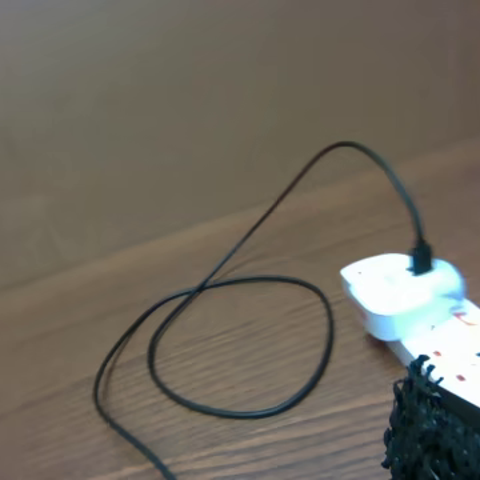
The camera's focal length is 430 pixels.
gap fingertips the white adapter seen at <419, 312>:
25 cm.
